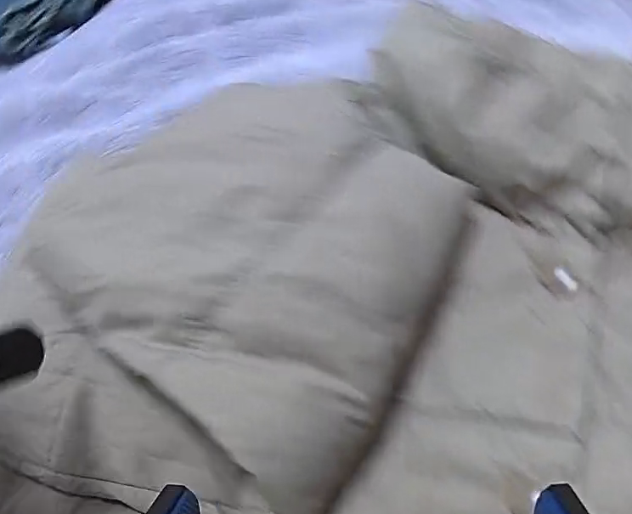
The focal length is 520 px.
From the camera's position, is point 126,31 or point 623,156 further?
point 126,31

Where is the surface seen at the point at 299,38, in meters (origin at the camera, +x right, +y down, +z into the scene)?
(-0.014, -0.158, 0.356)

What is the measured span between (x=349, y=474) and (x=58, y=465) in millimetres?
115

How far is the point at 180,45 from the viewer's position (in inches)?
15.09

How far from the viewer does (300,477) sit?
0.15 m

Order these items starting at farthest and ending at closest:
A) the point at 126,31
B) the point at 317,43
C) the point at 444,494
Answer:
the point at 126,31 → the point at 317,43 → the point at 444,494

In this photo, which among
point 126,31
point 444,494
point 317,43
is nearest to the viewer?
point 444,494

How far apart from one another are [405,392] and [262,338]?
5.4cm

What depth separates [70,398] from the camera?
0.19 metres

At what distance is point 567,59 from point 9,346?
25.0cm

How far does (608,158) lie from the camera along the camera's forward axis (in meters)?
0.20

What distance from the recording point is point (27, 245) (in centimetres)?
24.1

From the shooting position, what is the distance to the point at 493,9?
356 millimetres

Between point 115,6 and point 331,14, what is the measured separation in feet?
0.85

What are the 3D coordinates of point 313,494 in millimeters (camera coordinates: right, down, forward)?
(-2, 75, 155)

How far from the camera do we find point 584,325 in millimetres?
187

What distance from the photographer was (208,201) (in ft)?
0.72

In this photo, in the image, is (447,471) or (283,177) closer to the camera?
(447,471)

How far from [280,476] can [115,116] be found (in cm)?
28.3

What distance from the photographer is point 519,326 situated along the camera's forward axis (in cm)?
19.2

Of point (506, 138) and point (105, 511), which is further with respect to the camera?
point (506, 138)

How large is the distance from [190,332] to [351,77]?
0.20 m

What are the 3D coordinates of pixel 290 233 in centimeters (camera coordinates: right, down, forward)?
(-1.0, -0.9, 20.6)
